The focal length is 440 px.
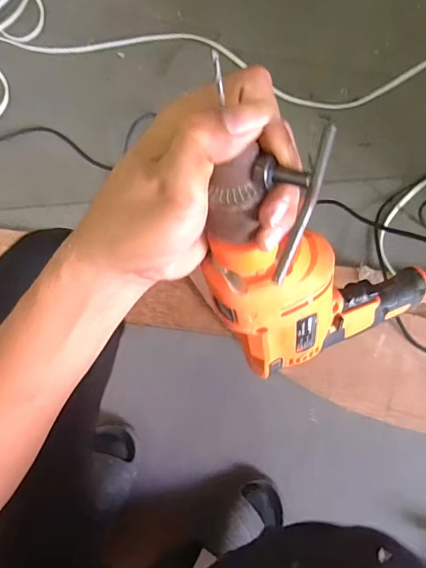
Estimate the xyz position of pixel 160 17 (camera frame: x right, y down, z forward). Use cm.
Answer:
(-10.0, -50.8, 81.8)

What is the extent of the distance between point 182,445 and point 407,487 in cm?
35.3

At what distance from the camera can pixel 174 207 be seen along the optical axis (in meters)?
0.213

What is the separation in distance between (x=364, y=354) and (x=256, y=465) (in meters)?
0.245

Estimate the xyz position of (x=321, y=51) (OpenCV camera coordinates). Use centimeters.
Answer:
(19.3, -41.2, 75.2)

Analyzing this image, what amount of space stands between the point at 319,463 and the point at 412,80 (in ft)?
2.143

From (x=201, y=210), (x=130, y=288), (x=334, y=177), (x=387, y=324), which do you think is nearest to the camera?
(x=201, y=210)

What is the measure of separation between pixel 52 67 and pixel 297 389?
733 millimetres

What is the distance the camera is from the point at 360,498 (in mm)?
673

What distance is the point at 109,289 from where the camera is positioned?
0.263 metres

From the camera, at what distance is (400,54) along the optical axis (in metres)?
0.733

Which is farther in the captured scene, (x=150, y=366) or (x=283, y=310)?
(x=150, y=366)

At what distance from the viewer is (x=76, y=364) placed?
0.294 metres

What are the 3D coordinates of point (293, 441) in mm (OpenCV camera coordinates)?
(128, 248, 693)

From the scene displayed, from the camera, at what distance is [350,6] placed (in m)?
0.745

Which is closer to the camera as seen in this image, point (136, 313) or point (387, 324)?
point (387, 324)

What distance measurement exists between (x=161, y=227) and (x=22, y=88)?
79.1 centimetres

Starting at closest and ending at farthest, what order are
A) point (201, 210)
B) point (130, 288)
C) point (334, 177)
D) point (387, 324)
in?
point (201, 210), point (130, 288), point (387, 324), point (334, 177)

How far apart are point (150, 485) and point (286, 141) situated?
25.64 inches

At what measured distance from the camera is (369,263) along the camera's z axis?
0.711 meters

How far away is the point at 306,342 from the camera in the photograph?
0.339m

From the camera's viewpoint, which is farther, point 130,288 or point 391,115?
point 391,115

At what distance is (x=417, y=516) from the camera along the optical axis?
2.199 feet
